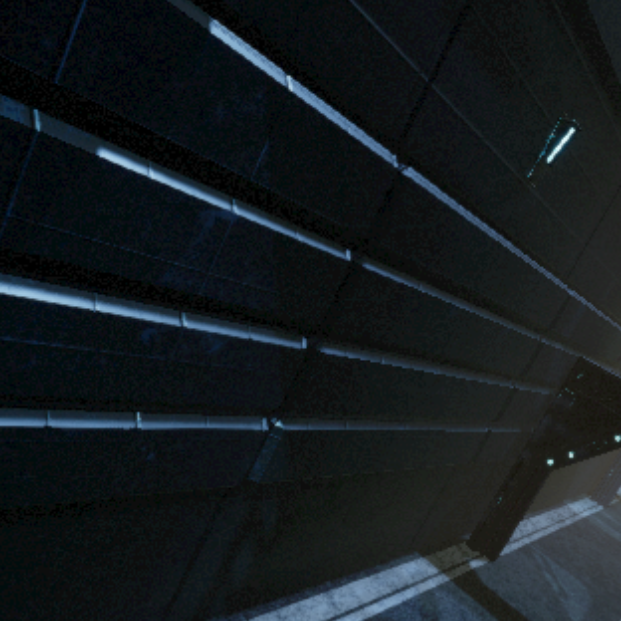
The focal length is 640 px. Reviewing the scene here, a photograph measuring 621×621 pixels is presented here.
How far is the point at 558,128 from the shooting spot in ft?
26.5

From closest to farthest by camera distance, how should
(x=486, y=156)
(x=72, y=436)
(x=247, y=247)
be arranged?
(x=72, y=436)
(x=247, y=247)
(x=486, y=156)

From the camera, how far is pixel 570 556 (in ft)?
52.3

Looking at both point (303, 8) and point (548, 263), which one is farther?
point (548, 263)

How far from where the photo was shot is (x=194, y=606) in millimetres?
7402

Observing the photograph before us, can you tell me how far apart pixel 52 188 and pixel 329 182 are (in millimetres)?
2248

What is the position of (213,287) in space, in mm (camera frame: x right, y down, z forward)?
(-716, -145, 5115)

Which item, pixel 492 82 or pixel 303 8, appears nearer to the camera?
pixel 303 8

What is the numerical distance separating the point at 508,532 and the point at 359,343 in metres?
8.46

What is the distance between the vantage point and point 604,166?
31.9 feet

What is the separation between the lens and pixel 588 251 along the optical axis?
36.0 ft

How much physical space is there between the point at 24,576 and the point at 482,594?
362 inches

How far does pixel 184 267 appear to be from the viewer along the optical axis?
483 centimetres

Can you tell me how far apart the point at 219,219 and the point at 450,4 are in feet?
9.55

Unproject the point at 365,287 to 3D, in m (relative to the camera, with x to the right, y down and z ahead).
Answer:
(0.58, -0.20, 6.48)

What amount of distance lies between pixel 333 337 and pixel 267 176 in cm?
235

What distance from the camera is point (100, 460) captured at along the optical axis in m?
5.10

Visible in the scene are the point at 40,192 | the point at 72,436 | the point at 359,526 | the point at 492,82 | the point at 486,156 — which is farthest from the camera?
the point at 359,526

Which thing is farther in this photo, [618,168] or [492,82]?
[618,168]

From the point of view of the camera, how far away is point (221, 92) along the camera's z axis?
174 inches

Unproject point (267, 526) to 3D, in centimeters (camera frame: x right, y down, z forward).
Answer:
(-51, 270, 773)

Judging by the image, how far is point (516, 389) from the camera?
1117 centimetres

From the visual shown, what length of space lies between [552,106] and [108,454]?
6.39 metres
